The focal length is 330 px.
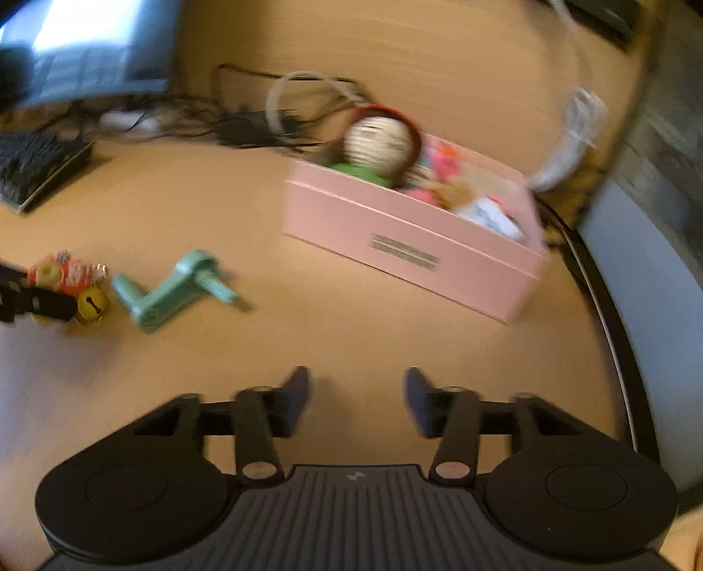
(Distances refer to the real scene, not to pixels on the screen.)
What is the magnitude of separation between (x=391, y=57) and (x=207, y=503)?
44.4 centimetres

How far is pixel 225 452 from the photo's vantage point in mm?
134

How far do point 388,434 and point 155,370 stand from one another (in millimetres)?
133

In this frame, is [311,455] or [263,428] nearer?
[263,428]

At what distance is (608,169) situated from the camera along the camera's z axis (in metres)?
0.262

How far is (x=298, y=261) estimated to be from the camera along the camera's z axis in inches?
9.48

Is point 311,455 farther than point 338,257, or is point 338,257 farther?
point 338,257

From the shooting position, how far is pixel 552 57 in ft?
0.855

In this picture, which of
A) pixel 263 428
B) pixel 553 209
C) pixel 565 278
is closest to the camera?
pixel 263 428

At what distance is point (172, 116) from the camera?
399mm

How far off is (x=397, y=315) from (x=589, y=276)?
0.723 ft

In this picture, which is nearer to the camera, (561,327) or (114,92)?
(561,327)

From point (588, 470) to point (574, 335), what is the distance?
0.247m

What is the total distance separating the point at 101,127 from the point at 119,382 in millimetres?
537

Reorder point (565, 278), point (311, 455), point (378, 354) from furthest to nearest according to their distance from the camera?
point (565, 278), point (378, 354), point (311, 455)

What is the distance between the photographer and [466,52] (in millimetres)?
295

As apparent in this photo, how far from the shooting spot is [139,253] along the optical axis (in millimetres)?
215

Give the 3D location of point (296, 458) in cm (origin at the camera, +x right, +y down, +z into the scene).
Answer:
(-2.9, 7.7, 14.2)

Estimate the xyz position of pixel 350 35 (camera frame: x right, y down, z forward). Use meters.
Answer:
(-0.007, -0.334, 0.315)

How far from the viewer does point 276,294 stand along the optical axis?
0.702 feet

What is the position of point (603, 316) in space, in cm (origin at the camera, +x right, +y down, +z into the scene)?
(22.5, 1.6, 23.7)

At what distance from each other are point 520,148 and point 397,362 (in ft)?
1.113

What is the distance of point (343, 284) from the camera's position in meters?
0.233
